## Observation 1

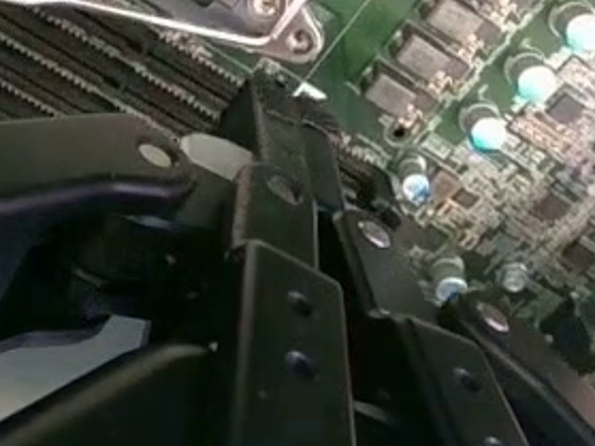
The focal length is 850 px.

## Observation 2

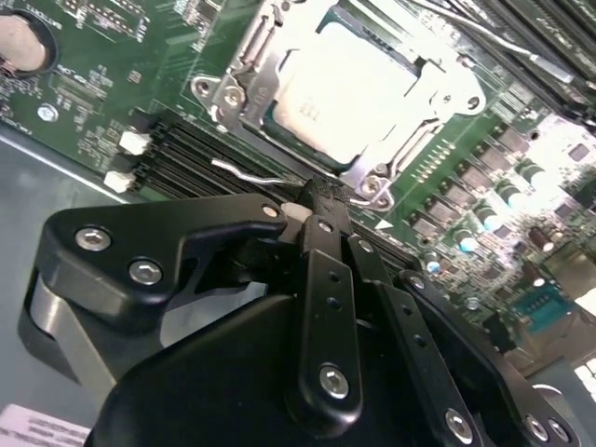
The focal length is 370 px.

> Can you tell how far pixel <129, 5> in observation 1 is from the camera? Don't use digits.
one hundred seventy-six millimetres
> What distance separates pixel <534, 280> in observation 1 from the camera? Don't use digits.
two hundred twenty-four millimetres
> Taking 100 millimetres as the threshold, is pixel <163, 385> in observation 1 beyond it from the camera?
no
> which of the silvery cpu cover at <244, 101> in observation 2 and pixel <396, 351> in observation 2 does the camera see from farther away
the silvery cpu cover at <244, 101> in observation 2
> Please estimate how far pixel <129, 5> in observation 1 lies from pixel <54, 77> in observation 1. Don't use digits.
twenty-four millimetres
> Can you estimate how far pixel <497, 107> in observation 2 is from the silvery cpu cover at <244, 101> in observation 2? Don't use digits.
one hundred two millimetres
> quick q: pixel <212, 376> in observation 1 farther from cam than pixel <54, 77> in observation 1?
no
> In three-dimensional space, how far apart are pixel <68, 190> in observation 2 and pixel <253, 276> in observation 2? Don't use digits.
one hundred six millimetres
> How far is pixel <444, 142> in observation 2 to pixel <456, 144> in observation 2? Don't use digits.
five millimetres
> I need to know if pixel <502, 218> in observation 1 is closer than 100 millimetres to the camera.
no
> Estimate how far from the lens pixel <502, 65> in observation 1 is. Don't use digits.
one hundred eighty-eight millimetres
